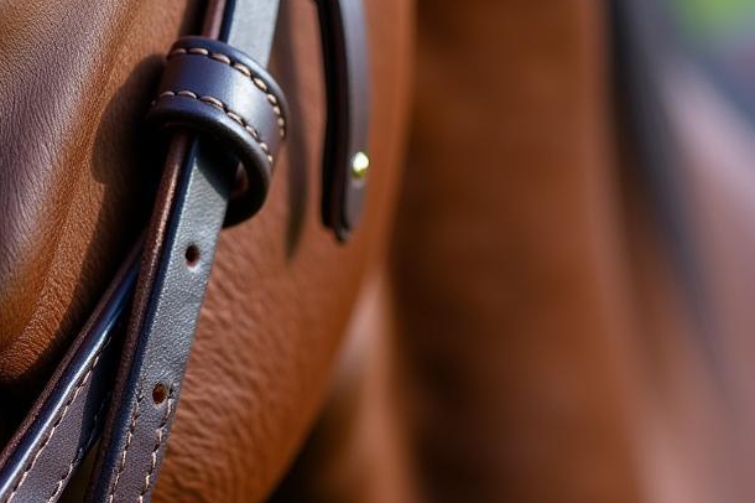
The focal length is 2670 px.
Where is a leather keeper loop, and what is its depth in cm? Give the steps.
Location: (225, 110)
Edges: (181, 39), (270, 187)
Span in the image = sqrt((270 - 181)**2 + (187 - 39)**2) = 173 px
Actual span ~ 3.5 cm
Depth = focal length * actual span / span in the image = 2670 * 3.5 / 173 = 54.0 cm
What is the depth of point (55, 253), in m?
0.525
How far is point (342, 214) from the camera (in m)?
0.592
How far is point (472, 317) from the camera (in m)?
0.695
